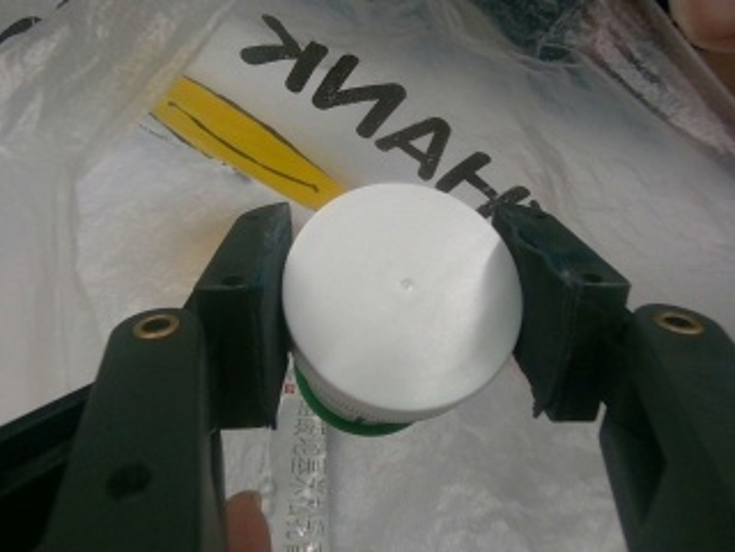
Seen from the camera, the surface at (605, 509) lies at a depth of 17.6 centimeters.
In terms of distance to the camera, between the surface at (306, 109) and the surface at (398, 330) the larger belongs to the surface at (306, 109).
In the real scene, the surface at (534, 263) and the surface at (605, 509) are separated by 13.2 centimeters, point to point.
Measured from the camera, the surface at (219, 150) sits behind the surface at (414, 484) by 5.6 centimeters.
Between the surface at (534, 263) and the surface at (113, 238), the one closer to the camera is the surface at (534, 263).
In the real scene, the surface at (113, 238) and the surface at (306, 109) are separated by 12.2 centimeters, point to point.
